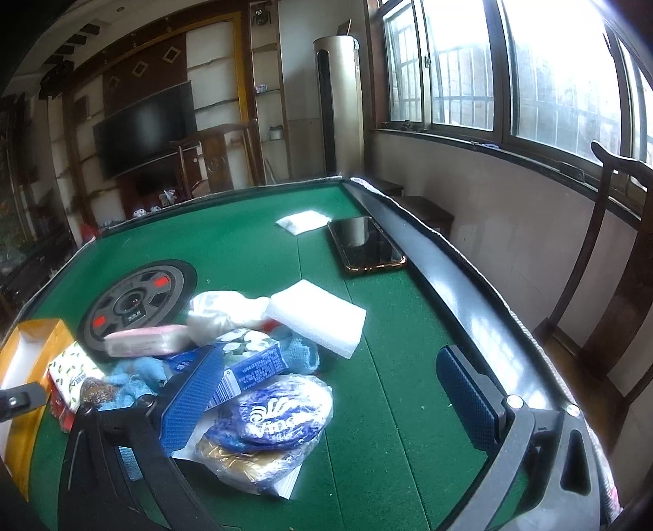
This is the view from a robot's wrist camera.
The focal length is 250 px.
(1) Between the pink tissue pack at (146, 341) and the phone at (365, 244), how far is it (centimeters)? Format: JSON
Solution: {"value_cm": 29.0}
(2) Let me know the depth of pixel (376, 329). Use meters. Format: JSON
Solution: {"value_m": 0.226}
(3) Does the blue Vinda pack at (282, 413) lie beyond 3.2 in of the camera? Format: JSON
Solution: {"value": true}
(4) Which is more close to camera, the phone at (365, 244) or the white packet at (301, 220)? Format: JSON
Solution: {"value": "phone"}
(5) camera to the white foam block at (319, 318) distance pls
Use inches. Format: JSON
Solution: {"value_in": 6.8}
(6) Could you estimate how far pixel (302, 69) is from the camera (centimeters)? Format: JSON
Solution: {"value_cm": 163.9}
